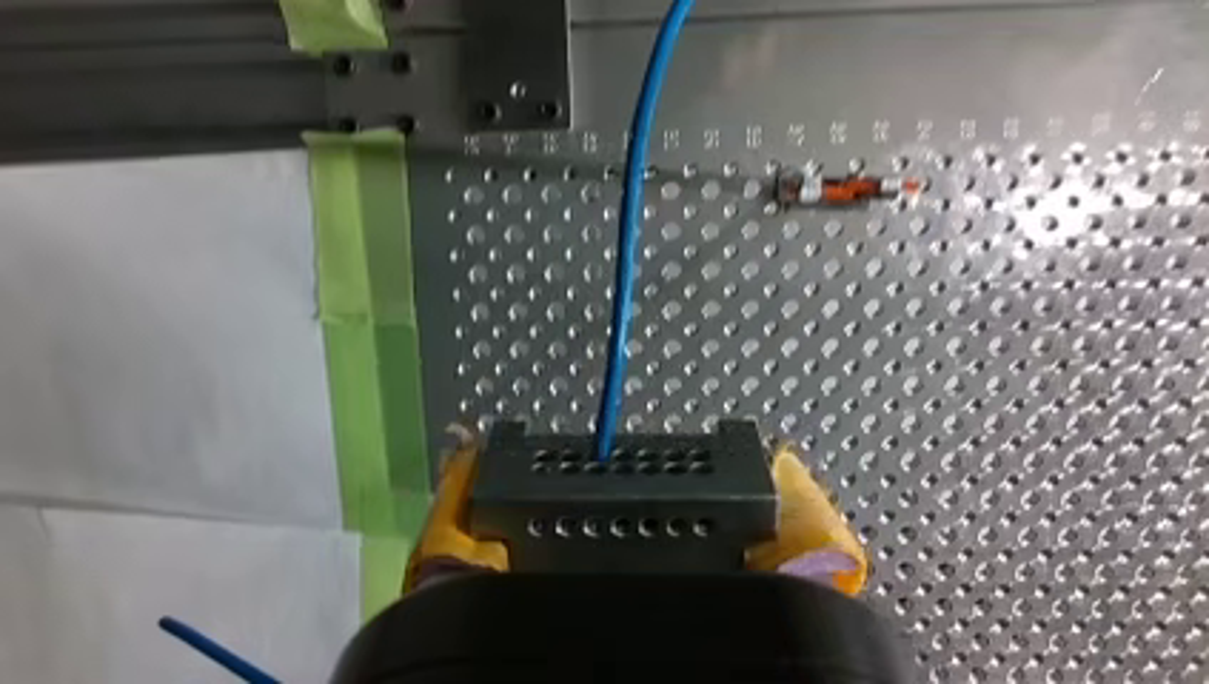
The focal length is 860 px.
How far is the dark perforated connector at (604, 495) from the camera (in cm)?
11.9
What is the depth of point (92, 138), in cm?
45.4
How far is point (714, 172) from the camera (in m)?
0.42
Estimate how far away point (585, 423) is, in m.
0.45
